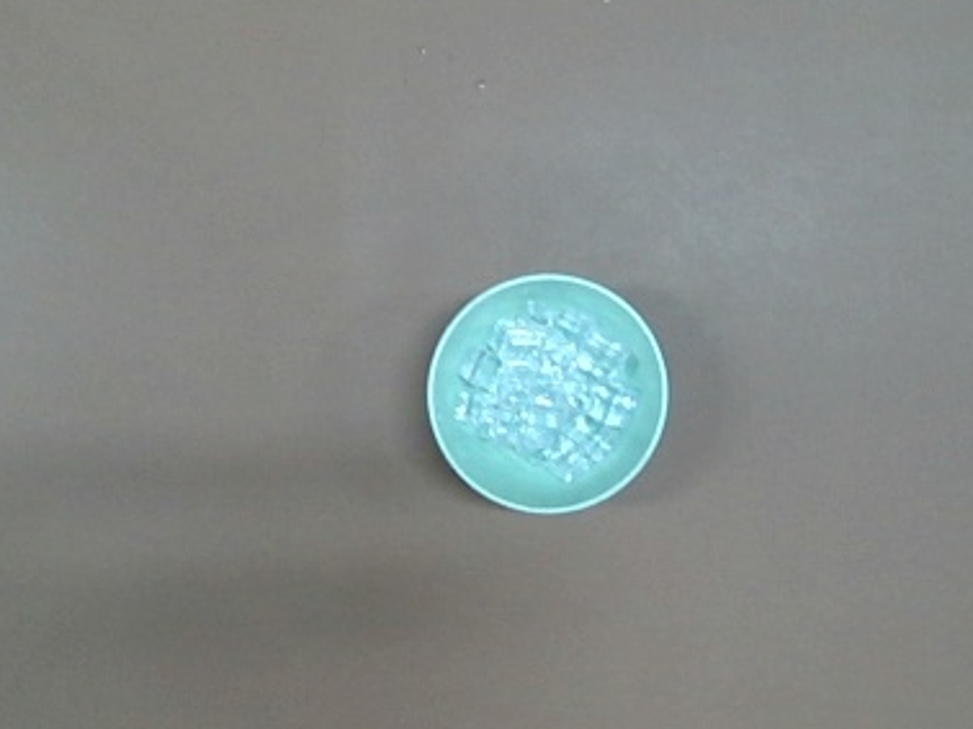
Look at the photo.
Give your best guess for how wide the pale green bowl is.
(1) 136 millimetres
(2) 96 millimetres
1
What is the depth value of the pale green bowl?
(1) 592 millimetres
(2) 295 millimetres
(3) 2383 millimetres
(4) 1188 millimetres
1
